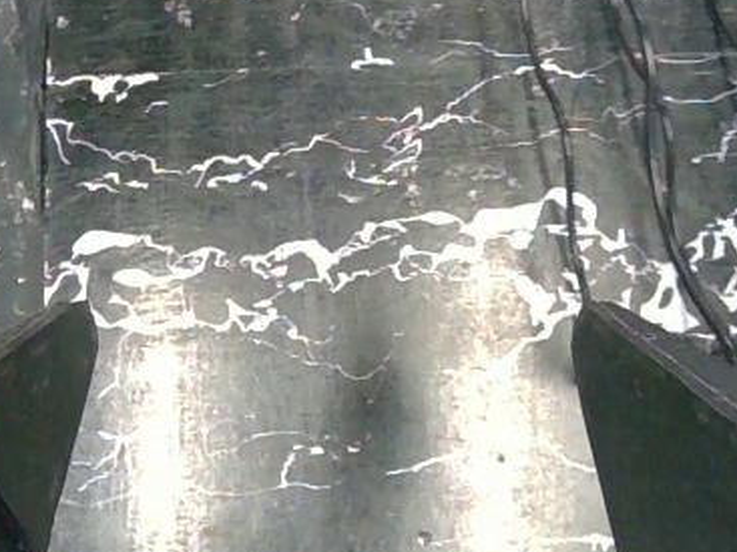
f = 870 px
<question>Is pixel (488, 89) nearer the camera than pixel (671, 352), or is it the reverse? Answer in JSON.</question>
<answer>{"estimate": "pixel (671, 352)"}</answer>
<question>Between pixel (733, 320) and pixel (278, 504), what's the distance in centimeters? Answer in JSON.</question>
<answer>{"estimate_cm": 18.7}</answer>
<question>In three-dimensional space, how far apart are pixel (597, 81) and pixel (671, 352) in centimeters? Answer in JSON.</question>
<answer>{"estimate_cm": 25.1}</answer>
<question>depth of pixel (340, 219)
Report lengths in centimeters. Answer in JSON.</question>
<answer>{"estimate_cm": 34.0}</answer>
